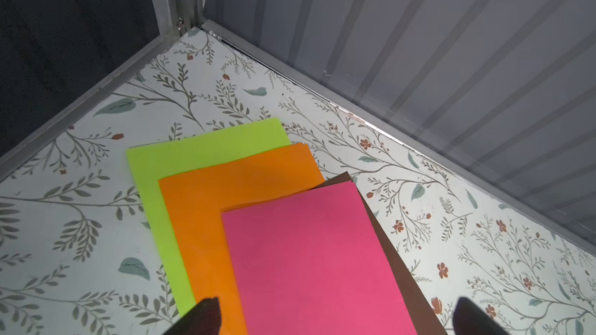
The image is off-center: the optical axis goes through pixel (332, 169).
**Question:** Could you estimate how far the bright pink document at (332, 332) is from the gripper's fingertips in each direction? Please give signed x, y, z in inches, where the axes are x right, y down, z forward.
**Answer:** [0.0, 3.3, 4.8]

